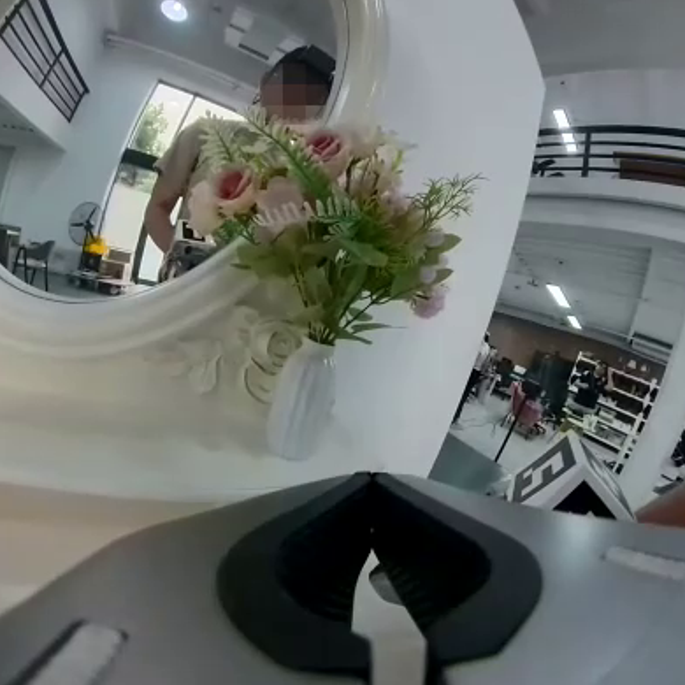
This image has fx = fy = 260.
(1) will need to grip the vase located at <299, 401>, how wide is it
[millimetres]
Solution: 59
